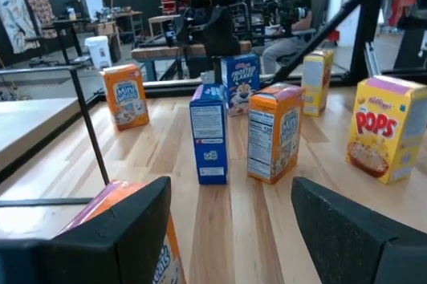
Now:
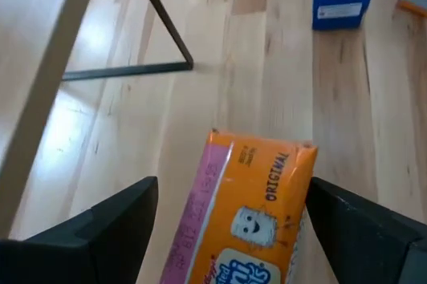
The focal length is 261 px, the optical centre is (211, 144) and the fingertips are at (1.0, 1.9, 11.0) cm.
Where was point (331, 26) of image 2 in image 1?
[210, 181]
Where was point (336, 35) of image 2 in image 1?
[214, 188]
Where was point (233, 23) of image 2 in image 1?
[149, 178]
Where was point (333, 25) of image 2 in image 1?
[210, 180]
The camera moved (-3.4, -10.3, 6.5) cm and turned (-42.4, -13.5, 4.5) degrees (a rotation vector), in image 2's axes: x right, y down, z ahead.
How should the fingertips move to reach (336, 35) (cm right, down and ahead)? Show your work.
In image 1: (214, 188)
Lens distortion: small
Corrected for the turn = (214, 188) rotated by (42.4, 13.5, -4.5) degrees = (281, -31)
Shift in y = -31 - 35 = -66 px
Pixels from centre = -31 - 144 = -175 px
Depth = (focal length * move down - pixels from centre * move ahead) / shift = (261 * (-10.3) - (-175) * 6.5) / (-66) = (-2688.3 - (-1137.5)) / (-66) = -1550.8 / (-66) = 23.5 cm
Right of the camera ~ 11.4 cm
Down from the camera ~ -9.9 cm
Offset = (right, down, depth) - fingertips = (11.4, -9.9, 23.5) - (1.0, 1.9, 11.0) = (10.4, -11.8, 12.5) cm
Would the fingertips close on that exact spot? no
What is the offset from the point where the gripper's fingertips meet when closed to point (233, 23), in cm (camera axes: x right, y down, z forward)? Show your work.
In image 1: (149, 178)
Lens distortion: small
Corrected for the turn = (149, 178) rotated by (42.4, 13.5, -4.5) degrees = (203, -34)
Shift in y = -34 - 23 = -57 px
Pixels from centre = -34 - 144 = -178 px
Depth = (focal length * move down - pixels from centre * move ahead) / shift = (261 * (-10.3) - (-178) * 6.5) / (-57) = (-2688.3 - (-1157)) / (-57) = -1531.3 / (-57) = 26.9 cm
Right of the camera = (x - centre x) * depth / focal length = (233 - 211) * 26.9 / 261 = 2.3 cm
Down from the camera = (y - centre y) * depth / focal length = (23 - 144) * 26.9 / 261 = -12.5 cm
Offset = (right, down, depth) - fingertips = (2.3, -12.5, 26.9) - (1.0, 1.9, 11.0) = (1.3, -14.4, 15.9) cm
Would the fingertips close on that exact spot? no
